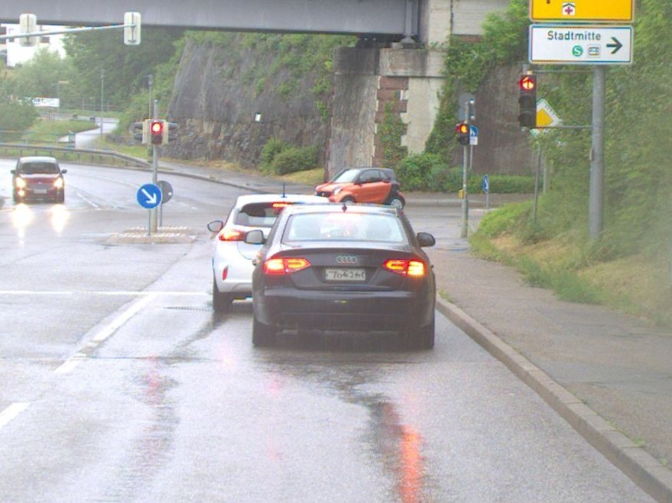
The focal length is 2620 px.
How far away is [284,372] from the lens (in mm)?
21875

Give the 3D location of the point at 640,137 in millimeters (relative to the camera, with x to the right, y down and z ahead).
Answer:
(5059, -1896, 43533)

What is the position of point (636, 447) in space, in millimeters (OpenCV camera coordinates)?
(1745, 1132, 15210)

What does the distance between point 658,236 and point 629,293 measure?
19.6ft

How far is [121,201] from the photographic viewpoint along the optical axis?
6014cm

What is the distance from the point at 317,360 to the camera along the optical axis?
80.8ft

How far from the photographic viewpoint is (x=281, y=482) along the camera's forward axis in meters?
14.2

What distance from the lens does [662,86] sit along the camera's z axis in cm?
4291

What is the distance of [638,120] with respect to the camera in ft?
144

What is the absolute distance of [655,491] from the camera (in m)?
13.6

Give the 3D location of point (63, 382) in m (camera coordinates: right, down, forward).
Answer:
(-2.14, 1.03, 20.55)

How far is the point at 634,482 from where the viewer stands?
47.1 ft

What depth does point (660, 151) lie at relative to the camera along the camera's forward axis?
39.2 meters
